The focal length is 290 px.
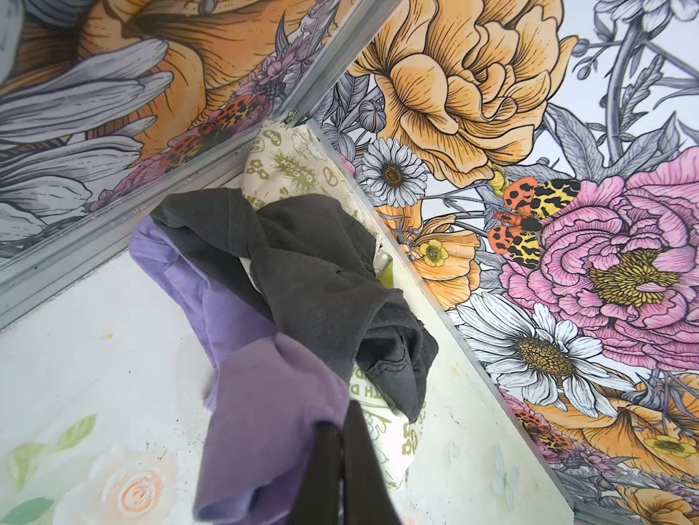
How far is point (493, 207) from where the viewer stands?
0.471 metres

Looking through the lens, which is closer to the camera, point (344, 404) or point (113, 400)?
point (344, 404)

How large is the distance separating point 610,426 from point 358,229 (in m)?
0.647

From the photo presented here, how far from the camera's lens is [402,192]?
0.543 m

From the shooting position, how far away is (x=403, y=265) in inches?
23.16

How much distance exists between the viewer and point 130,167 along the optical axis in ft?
0.990

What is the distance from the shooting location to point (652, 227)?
1.253 ft

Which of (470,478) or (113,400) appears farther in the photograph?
(470,478)

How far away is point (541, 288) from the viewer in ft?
1.680

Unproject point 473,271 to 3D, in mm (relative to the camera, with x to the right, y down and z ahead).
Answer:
(234, 15, 565)

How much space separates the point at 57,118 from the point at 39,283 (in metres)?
0.178

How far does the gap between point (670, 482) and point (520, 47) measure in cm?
83.8

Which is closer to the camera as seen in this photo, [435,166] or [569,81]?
[569,81]

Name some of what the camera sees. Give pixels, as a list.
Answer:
- cloth (261, 409)

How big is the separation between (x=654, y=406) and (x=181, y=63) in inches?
32.63

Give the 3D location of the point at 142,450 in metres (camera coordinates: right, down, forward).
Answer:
(-0.201, 0.170, 0.286)

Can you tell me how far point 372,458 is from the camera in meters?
0.072

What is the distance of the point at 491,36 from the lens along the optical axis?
348mm
